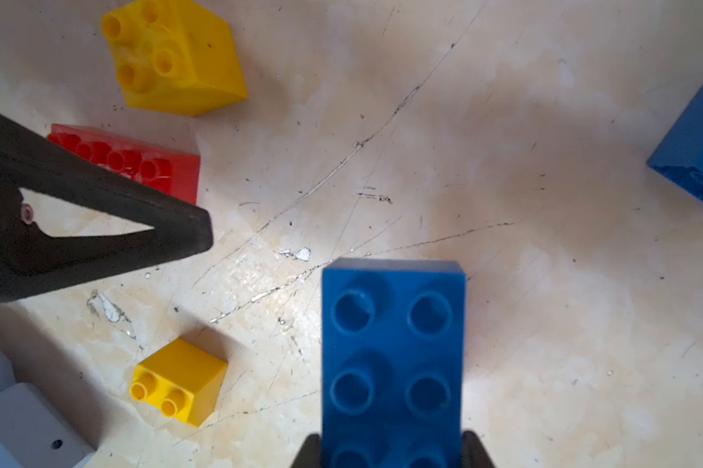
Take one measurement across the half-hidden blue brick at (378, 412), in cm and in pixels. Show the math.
Real size ≈ 3.0 cm
Edges: (322, 411), (460, 414)
Size in the image = √((460 - 322)² + (414 - 411)²) = 138 px
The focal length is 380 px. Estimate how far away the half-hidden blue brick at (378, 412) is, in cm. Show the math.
Depth = focal length · real size / size in the image = 380 · 3.0 / 138 = 8.3 cm
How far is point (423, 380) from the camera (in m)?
0.08
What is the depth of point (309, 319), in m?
0.19
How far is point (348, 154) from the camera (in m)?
0.17
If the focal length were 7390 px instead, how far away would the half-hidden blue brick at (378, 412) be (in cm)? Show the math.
Depth = focal length · real size / size in the image = 7390 · 3.0 / 138 = 160.7 cm
